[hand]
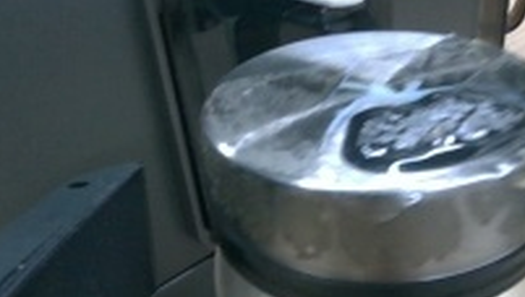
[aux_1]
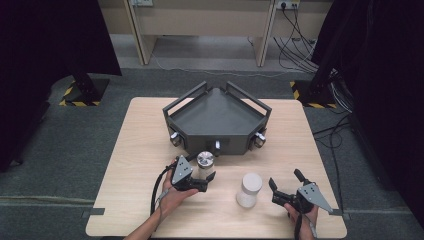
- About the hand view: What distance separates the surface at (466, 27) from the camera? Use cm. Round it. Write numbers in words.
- Twenty-two centimetres
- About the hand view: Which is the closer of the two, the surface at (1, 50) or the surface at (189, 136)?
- The surface at (1, 50)
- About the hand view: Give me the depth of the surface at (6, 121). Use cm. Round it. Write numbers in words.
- Twelve centimetres
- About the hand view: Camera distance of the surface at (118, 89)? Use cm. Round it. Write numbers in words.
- Thirteen centimetres
